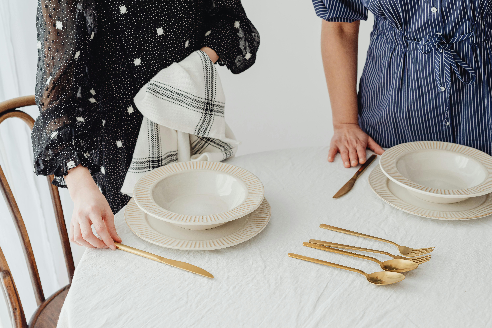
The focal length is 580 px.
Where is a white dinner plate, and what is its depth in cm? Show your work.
Pixel: (196, 236)
Edges: (130, 228), (264, 227)
Apparent span = sqrt((264 - 130)^2 + (228 - 227)^2) = 134 px
True span ≈ 22.9 cm
Distance from the camera = focal length * true span / apparent span = 580 * 22.9 / 134 = 99.1 cm
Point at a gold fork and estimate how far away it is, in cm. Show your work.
Pixel: (372, 251)
Edges: (309, 240), (429, 259)
Apparent span = sqrt((429 - 309)^2 + (259 - 240)^2) = 121 px
True span ≈ 19.4 cm
Distance from the camera = focal length * true span / apparent span = 580 * 19.4 / 121 = 93.0 cm
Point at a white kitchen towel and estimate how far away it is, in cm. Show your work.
Pixel: (181, 119)
Edges: (132, 195), (212, 63)
Apparent span = sqrt((212 - 132)^2 + (195 - 63)^2) = 154 px
True span ≈ 33.8 cm
Distance from the camera = focal length * true span / apparent span = 580 * 33.8 / 154 = 127.3 cm
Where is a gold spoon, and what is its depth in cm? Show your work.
Pixel: (383, 265)
Edges: (302, 243), (417, 267)
Apparent span = sqrt((417 - 302)^2 + (267 - 243)^2) = 117 px
True span ≈ 18.6 cm
Distance from the camera = focal length * true span / apparent span = 580 * 18.6 / 117 = 92.2 cm
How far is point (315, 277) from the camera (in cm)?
91.2
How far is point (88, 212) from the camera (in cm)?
97.7
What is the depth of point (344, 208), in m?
1.084
